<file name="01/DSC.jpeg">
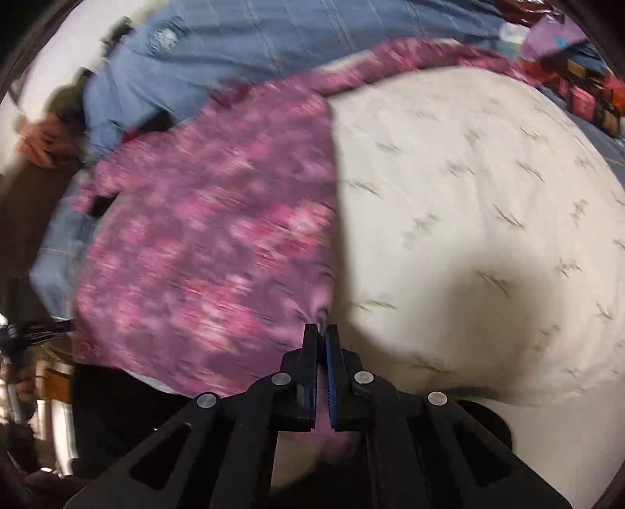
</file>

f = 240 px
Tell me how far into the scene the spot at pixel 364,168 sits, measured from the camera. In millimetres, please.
160
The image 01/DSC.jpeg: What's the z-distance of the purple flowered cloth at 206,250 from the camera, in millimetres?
188
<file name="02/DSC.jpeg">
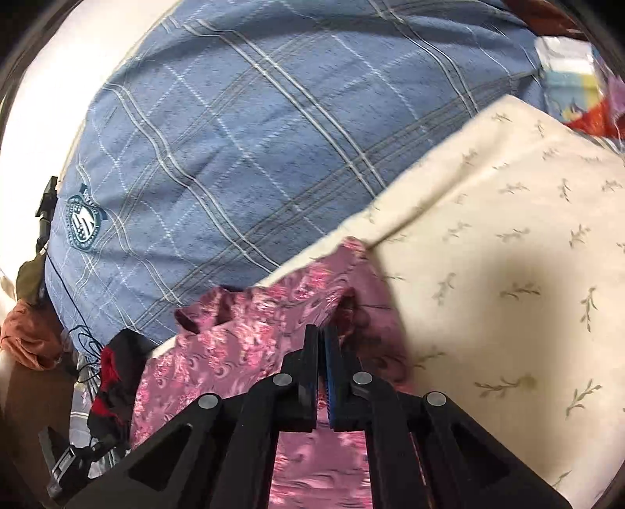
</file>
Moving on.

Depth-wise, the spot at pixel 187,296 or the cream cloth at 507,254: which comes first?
cream cloth at 507,254
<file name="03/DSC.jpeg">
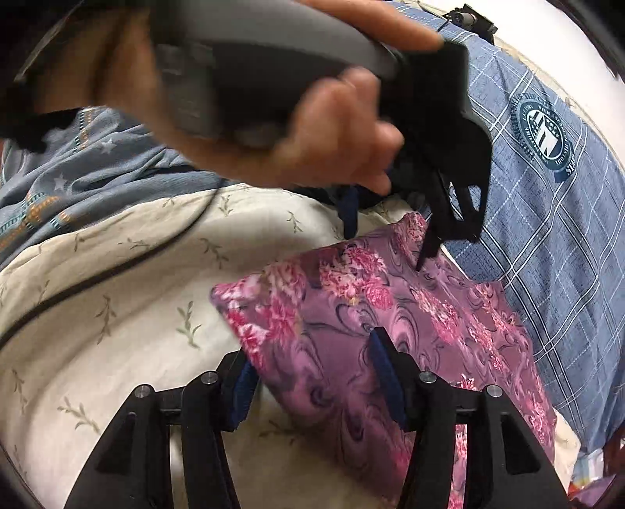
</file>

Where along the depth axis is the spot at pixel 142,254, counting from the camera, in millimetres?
113
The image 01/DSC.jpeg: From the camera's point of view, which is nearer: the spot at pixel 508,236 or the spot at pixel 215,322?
spot at pixel 508,236
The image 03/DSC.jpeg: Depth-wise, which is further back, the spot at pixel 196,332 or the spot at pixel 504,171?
spot at pixel 504,171
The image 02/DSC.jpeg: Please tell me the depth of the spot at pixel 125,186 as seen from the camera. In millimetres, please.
254
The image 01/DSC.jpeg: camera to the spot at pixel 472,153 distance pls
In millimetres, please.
133
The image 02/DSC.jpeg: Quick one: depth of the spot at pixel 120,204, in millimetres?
265
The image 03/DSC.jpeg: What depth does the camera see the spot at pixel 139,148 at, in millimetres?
161
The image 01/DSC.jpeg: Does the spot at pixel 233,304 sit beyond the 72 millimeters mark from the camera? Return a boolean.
True
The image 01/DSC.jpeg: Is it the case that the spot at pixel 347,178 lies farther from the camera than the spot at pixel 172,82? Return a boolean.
False
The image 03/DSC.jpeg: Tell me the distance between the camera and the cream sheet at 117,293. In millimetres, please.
91
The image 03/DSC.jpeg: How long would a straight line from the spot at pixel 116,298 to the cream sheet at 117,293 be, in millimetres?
3
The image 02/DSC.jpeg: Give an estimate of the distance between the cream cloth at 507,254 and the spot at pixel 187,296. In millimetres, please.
367
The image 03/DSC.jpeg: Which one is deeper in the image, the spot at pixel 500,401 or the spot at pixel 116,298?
spot at pixel 116,298
